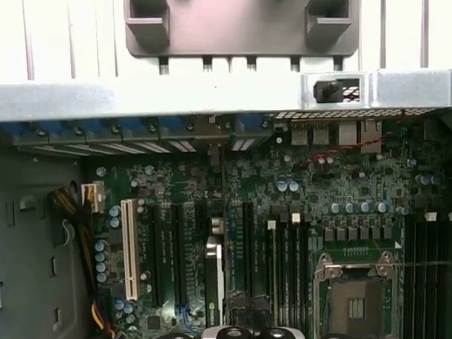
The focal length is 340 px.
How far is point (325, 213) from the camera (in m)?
0.300
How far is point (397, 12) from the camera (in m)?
0.308
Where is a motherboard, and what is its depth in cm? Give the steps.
Position in the image: (287, 231)
Opposite edges: (96, 239), (450, 239)
Apparent span = 450 - 96 = 354 px
True span ≈ 31.4 cm
Distance from the camera = focal length · true span / apparent span = 340 · 31.4 / 354 = 30.2 cm
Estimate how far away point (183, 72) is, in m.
0.310
